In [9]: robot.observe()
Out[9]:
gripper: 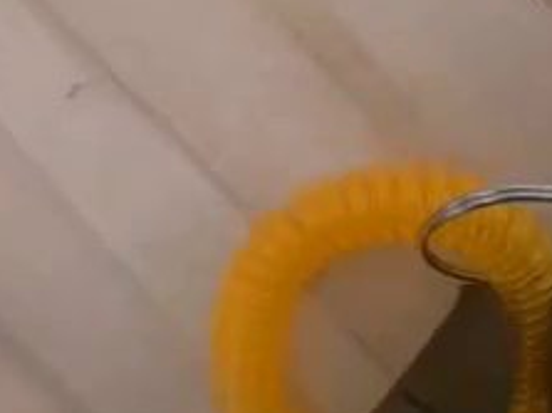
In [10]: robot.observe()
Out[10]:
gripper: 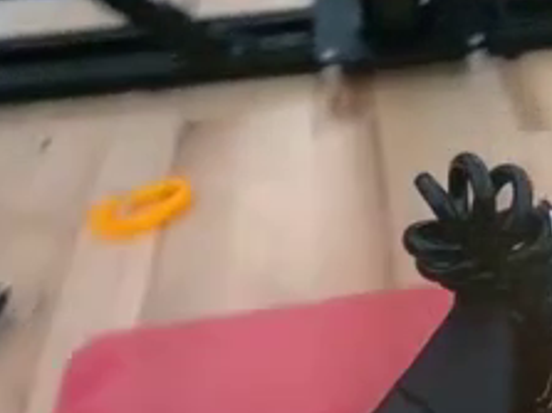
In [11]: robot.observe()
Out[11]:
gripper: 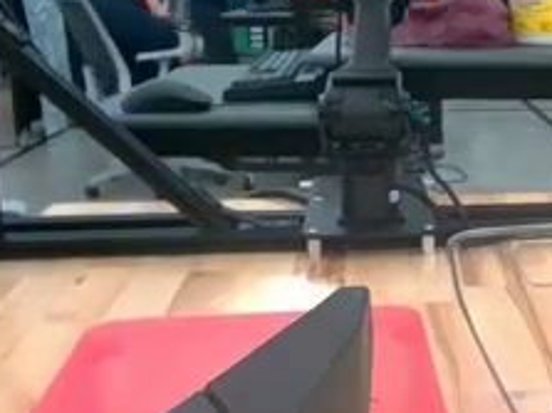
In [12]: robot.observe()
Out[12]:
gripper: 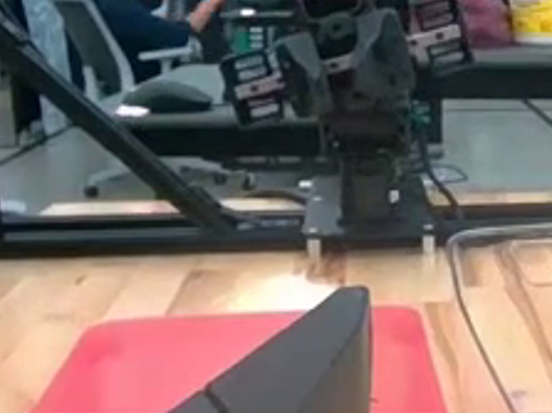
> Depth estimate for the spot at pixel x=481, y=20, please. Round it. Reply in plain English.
Approximately 110 cm.
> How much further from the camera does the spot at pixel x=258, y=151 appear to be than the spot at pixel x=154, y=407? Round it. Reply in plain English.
Around 64 cm deeper.
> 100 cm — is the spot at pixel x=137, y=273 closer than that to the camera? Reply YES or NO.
YES
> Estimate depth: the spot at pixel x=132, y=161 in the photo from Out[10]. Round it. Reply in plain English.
I'd estimate 55 cm.
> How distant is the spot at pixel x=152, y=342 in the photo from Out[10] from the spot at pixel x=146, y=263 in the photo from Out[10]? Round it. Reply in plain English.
Approximately 14 cm.
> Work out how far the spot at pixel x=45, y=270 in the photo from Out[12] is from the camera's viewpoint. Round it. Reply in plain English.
The depth is 76 cm.
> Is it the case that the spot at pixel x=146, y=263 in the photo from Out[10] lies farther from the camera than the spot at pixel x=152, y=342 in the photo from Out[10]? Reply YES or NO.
YES
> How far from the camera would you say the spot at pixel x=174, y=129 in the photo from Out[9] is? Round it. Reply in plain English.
Looks like 12 cm.
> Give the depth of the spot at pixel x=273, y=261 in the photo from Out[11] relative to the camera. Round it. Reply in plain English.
That's 74 cm.
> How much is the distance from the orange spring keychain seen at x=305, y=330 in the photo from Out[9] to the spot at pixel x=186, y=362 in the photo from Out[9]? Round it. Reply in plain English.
Just about 2 cm.
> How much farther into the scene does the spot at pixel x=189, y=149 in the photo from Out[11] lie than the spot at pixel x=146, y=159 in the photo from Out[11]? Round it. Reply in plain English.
The spot at pixel x=189, y=149 in the photo from Out[11] sits 35 cm further back.
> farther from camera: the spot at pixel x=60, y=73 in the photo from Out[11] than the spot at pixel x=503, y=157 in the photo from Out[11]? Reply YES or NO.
NO
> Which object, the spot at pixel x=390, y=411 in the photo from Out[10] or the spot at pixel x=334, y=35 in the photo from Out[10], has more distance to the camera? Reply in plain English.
Looks like the spot at pixel x=334, y=35 in the photo from Out[10].
